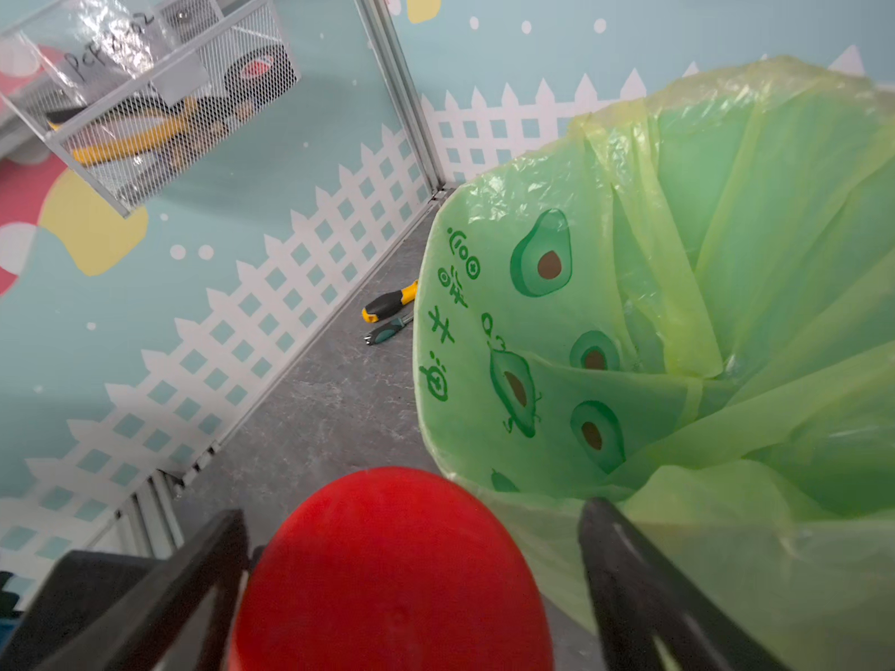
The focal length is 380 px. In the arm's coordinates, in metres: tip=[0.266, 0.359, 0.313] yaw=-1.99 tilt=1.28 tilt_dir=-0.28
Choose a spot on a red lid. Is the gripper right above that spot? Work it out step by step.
Red lid: pixel (387, 582)
Spot straight below the gripper: (407, 539)
Gap right in the picture ≈ -0.001 m
Gap up in the picture ≈ -0.010 m
Picture right, in the arm's axes = (cos(yaw), sin(yaw)) = (cos(-1.99), sin(-1.99)) = (-0.407, -0.913)
Picture up, in the arm's axes = (-sin(yaw), cos(yaw)) = (0.913, -0.407)
Move = gap right × picture right + gap up × picture up = -0.001 × (-0.407, -0.913) + (-0.010) × (0.913, -0.407) = (-0.009, 0.005) m
Goal = tip + move = (0.266, 0.359) + (-0.009, 0.005) = (0.257, 0.364) m
Distance to move = √((-0.009)² + 0.005²) = 0.010 m
Lined up (within 0.02 m)? 0.010 < 0.02, so yes
